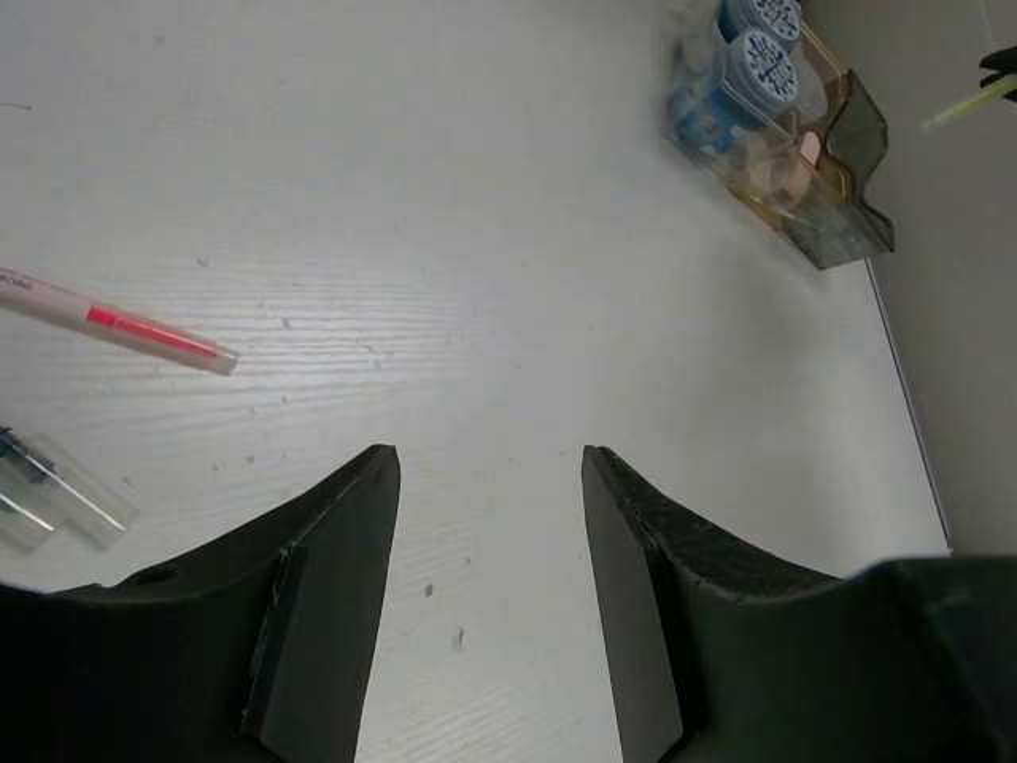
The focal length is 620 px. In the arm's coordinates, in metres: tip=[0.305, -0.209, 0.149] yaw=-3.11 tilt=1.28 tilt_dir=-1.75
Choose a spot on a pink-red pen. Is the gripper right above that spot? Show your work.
Pink-red pen: at (26, 293)
Spot straight below the gripper: (307, 519)
Gap right in the picture ≈ -0.108 m
Gap up in the picture ≈ 0.068 m
Picture right, in the arm's axes = (cos(yaw), sin(yaw)) = (cos(-3.11), sin(-3.11)) = (-1.000, -0.032)
Picture up, in the arm's axes = (-sin(yaw), cos(yaw)) = (0.032, -1.000)
Move = gap right × picture right + gap up × picture up = -0.108 × (-1.000, -0.032) + 0.068 × (0.032, -1.000) = (0.110, -0.065) m
Goal = tip + move = (0.305, -0.209) + (0.110, -0.065) = (0.415, -0.274) m
Length of the move = √(0.110² + (-0.065)²) = 0.128 m
Lined up (within 0.02 m)? 0.128 ≥ 0.02, so no
